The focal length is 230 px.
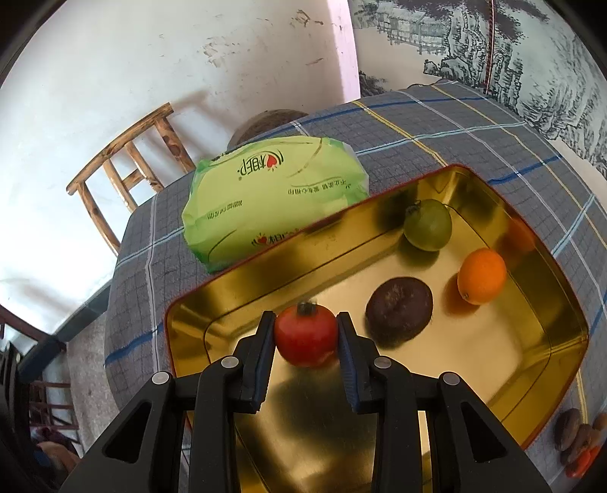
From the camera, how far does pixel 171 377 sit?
6.4 cm

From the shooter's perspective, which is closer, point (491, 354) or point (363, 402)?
point (363, 402)

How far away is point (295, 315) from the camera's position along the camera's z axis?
0.104 metres

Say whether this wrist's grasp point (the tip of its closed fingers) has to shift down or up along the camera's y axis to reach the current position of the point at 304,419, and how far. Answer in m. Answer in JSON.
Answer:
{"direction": "down", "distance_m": 0.065}

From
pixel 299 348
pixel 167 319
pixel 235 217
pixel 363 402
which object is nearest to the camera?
pixel 363 402

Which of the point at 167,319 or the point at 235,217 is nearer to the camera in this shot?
the point at 167,319

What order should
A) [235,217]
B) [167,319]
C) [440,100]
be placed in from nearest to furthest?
[167,319]
[235,217]
[440,100]

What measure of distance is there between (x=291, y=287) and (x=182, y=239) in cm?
13.0

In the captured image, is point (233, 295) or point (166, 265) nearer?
point (233, 295)

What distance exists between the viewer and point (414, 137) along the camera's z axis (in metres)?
0.241

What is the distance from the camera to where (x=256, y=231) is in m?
0.145

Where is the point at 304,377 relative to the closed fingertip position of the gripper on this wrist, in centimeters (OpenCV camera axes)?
(-0.1, 4.0, 0.5)

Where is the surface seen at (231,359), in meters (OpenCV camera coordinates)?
(-0.027, 0.038, 0.076)

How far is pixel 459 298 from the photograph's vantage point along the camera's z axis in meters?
0.139

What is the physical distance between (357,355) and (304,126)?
0.294 metres

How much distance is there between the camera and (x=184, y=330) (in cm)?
12.8

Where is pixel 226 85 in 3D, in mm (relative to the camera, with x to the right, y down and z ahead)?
(-258, -569, 595)

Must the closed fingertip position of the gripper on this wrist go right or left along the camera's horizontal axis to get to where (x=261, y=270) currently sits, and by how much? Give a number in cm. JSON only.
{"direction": "left", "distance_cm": 2.7}

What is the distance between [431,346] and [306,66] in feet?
3.032

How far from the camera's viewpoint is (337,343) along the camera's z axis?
0.339 ft

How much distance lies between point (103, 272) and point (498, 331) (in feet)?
4.577

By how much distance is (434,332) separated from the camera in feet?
0.434

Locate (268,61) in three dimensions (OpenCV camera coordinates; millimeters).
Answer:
(-123, -664, 585)

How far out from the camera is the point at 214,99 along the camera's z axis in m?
0.614

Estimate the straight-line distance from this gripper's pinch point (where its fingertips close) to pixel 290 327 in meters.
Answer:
0.031

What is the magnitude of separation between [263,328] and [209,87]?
2.647 feet

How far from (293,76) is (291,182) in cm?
80.3
